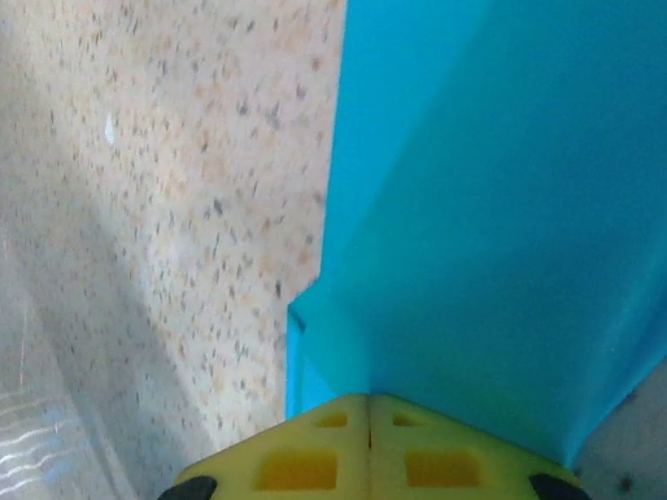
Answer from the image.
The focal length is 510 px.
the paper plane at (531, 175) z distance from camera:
0.06m
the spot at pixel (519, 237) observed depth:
0.06m
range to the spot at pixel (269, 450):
0.07m
